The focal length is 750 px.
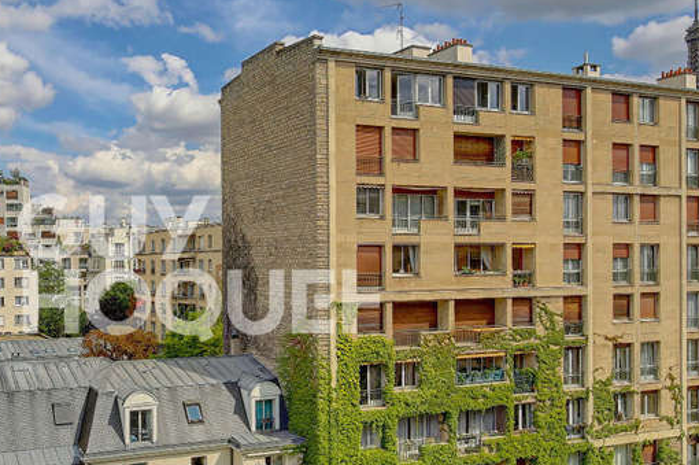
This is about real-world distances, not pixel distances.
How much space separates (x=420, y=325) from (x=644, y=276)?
39.6ft

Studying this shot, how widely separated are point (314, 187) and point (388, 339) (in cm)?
644

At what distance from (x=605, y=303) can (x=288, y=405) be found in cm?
1484

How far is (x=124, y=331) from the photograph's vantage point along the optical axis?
208ft

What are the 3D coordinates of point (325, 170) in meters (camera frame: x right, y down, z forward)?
(-1.04, -2.25, 28.43)

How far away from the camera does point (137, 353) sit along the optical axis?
56570 millimetres

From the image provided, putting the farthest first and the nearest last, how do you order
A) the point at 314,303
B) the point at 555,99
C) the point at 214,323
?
the point at 214,323
the point at 555,99
the point at 314,303

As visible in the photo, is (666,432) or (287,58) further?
(666,432)

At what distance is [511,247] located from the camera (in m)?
33.2

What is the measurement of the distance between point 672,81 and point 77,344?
44173 mm

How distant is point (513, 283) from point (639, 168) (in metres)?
8.58

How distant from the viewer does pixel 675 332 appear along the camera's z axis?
37754mm

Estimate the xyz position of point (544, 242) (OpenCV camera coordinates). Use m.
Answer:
(7.80, 0.48, 33.71)

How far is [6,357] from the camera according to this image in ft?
164

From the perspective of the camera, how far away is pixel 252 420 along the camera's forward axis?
1149 inches

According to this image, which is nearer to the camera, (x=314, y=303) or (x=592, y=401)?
(x=314, y=303)

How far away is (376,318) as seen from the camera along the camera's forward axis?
29589mm

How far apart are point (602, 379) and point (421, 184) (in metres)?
12.2

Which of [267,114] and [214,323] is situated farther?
[214,323]

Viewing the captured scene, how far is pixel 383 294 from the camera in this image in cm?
2946

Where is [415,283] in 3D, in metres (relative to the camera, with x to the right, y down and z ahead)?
(2.39, 2.03, 30.51)

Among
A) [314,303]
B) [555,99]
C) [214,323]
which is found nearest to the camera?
[314,303]

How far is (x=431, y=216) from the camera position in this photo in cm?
3180
